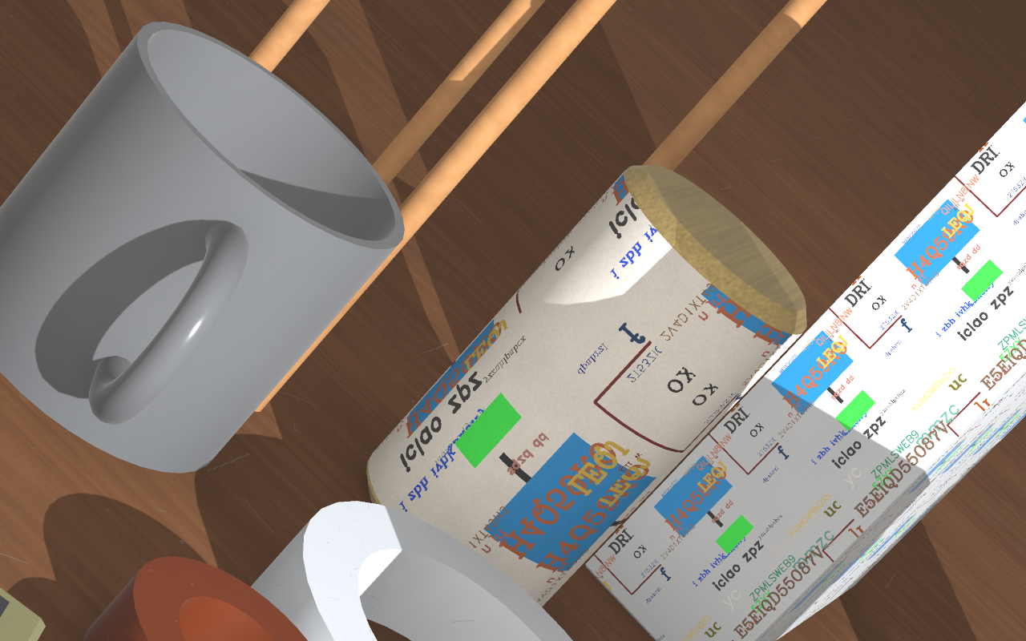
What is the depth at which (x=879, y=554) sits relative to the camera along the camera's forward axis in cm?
86.4

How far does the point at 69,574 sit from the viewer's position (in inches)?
20.28

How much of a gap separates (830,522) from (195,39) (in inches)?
9.60

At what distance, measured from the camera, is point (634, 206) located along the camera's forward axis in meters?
0.615

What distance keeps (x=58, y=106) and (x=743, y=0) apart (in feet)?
4.136

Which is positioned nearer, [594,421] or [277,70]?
[594,421]

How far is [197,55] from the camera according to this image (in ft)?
1.978

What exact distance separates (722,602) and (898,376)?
90 millimetres

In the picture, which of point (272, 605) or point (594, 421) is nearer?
point (272, 605)

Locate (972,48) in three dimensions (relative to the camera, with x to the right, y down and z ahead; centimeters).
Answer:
(60.1, -35.6, 302.0)

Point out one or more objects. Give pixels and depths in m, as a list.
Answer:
- mug (174, 224): 0.546 m

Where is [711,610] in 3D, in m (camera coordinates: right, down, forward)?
(0.061, 0.089, 0.713)

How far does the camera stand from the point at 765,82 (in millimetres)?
1678

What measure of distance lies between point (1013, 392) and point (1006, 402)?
1.4 centimetres

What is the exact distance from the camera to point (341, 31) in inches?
39.64

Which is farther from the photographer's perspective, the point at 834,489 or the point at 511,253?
the point at 511,253

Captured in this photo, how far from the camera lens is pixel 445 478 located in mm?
634

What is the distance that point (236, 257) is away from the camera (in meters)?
0.528
